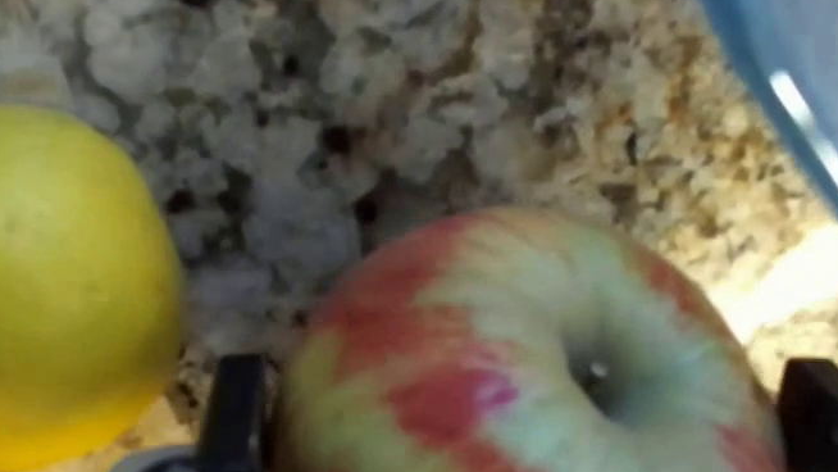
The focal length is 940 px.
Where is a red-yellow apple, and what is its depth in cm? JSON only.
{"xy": [473, 402], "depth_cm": 12.3}
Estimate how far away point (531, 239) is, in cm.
14.5
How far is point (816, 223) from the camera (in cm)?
18.6
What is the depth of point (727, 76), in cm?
17.4
